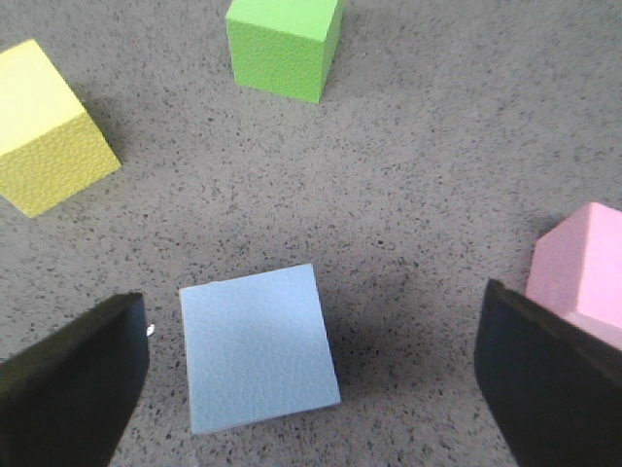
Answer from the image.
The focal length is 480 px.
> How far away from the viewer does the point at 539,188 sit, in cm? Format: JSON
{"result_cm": 30.9}
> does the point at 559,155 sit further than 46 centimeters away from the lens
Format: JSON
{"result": false}
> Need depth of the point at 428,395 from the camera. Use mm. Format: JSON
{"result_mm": 254}
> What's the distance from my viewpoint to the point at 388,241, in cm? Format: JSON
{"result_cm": 28.9}
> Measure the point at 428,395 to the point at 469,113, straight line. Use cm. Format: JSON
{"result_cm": 18.9}
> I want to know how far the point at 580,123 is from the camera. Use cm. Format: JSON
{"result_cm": 33.2}
